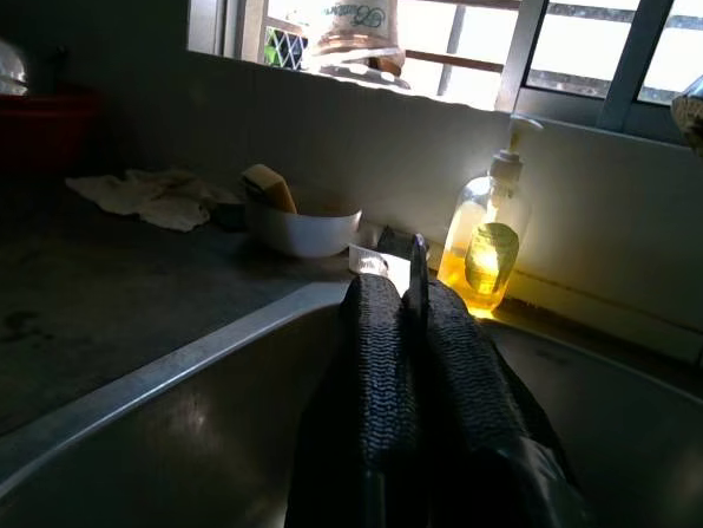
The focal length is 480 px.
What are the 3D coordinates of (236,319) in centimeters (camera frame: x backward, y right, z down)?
(-37.6, -8.9, 4.3)

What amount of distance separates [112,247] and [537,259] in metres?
0.42

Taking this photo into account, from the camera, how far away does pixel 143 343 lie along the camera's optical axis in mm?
327

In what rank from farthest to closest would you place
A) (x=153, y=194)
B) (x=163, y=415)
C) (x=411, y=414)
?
(x=153, y=194) > (x=163, y=415) > (x=411, y=414)

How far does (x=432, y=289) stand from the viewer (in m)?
0.09

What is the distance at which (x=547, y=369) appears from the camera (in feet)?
1.46

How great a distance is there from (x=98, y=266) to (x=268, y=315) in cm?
16.3

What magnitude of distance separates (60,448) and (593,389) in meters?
0.41

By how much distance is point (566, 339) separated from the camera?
17.73 inches

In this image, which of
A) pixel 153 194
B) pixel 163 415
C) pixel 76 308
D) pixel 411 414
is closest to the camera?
pixel 411 414

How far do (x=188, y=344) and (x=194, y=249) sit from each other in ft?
0.59

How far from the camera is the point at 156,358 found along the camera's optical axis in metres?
0.31

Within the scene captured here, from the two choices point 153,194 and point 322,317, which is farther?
point 153,194

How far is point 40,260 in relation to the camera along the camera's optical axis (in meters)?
0.41

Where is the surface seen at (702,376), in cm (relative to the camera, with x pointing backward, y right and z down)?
(-42.3, 31.2, 10.0)

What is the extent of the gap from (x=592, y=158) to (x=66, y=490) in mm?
469

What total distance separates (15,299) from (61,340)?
0.07 m

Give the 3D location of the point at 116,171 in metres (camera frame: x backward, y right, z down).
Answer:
(-0.713, -0.348, -0.137)

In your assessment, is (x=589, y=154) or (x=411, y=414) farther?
(x=589, y=154)

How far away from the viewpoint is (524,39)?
1.717 ft

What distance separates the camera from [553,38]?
512 millimetres

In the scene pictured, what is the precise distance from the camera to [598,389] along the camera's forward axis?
0.42 metres

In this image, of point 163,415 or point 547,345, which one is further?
point 547,345
